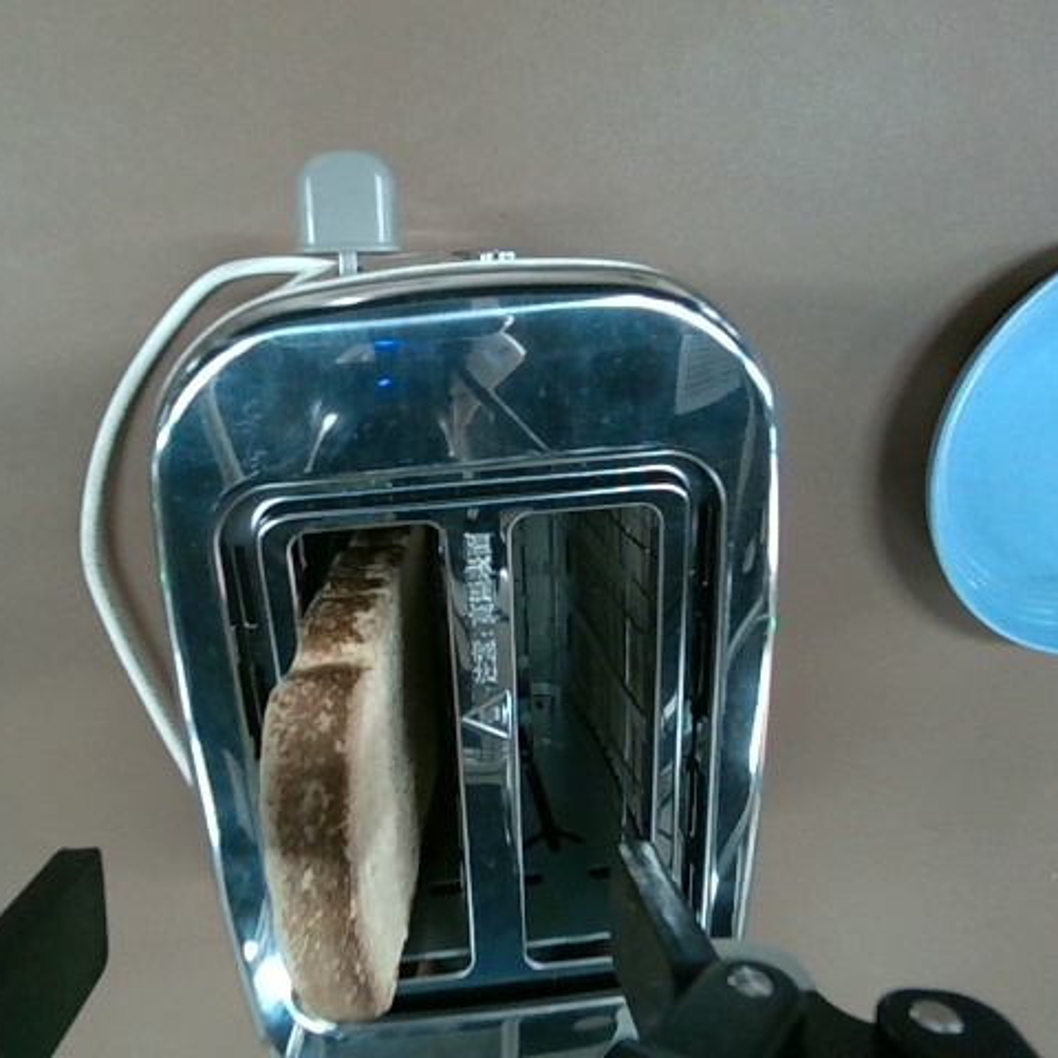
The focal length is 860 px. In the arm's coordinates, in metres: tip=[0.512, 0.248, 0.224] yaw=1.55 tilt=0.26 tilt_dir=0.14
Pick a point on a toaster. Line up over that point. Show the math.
Toaster: at (435, 378)
Spot straight below the gripper: (364, 820)
Gap right in the picture ≈ 0.018 m
Gap up in the picture ≈ 0.083 m
Picture right, in the arm's axes = (cos(yaw), sin(yaw)) = (cos(1.55), sin(1.55)) = (0.021, 1.000)
Picture up, in the arm's axes = (-sin(yaw), cos(yaw)) = (-1.000, 0.021)
Move = gap right × picture right + gap up × picture up = 0.018 × (0.021, 1.000) + 0.083 × (-1.000, 0.021) = (-0.083, 0.020) m
Target = tip + move = (0.512, 0.248) + (-0.083, 0.020) = (0.429, 0.268) m
Length of the move = √((-0.083)² + 0.020²) = 0.085 m
Lined up before moving (within 0.02 m)? 0.085 ≥ 0.02, so no
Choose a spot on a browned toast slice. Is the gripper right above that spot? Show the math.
Browned toast slice: at (353, 770)
Spot straight below the gripper: (364, 820)
Gap right in the picture ≈ -0.002 m
Gap up in the picture ≈ 0.009 m
Picture right, in the arm's axes = (cos(yaw), sin(yaw)) = (cos(1.55), sin(1.55)) = (0.021, 1.000)
Picture up, in the arm's axes = (-sin(yaw), cos(yaw)) = (-1.000, 0.021)
Move = gap right × picture right + gap up × picture up = -0.002 × (0.021, 1.000) + 0.009 × (-1.000, 0.021) = (-0.009, -0.002) m
Target = tip + move = (0.512, 0.248) + (-0.009, -0.002) = (0.503, 0.246) m
Length of the move = √((-0.009)² + (-0.002)²) = 0.009 m
Lined up (within 0.02 m)? 0.009 < 0.02, so yes
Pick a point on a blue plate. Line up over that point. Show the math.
Blue plate: at (1030, 494)
Spot straight below the gripper: (364, 820)
Gap right in the picture ≈ 0.306 m
Gap up in the picture ≈ -0.008 m (measured parallel to the ground, though from here the point appears above the landing spot)
Picture right, in the arm's axes = (cos(yaw), sin(yaw)) = (cos(1.55), sin(1.55)) = (0.021, 1.000)
Picture up, in the arm's axes = (-sin(yaw), cos(yaw)) = (-1.000, 0.021)
Move = gap right × picture right + gap up × picture up = 0.306 × (0.021, 1.000) + (-0.008) × (-1.000, 0.021) = (0.014, 0.306) m
Target = tip + move = (0.512, 0.248) + (0.014, 0.306) = (0.526, 0.554) m
Length of the move = √(0.014² + 0.306²) = 0.306 m
Lined up before moving (within 0.02 m)? 0.306 ≥ 0.02, so no
